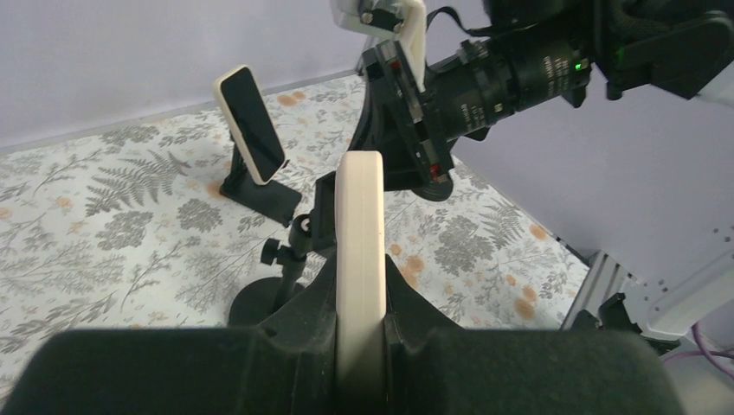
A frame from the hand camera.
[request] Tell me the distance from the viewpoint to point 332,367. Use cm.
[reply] Estimated at 8 centimeters.
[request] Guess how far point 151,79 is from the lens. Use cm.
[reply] It's about 60 centimeters away.
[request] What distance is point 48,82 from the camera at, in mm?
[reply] I'd say 490 millimeters.
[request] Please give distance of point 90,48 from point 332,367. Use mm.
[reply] I get 612 millimeters.
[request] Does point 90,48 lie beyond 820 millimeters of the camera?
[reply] no
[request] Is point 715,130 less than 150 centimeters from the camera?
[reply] yes
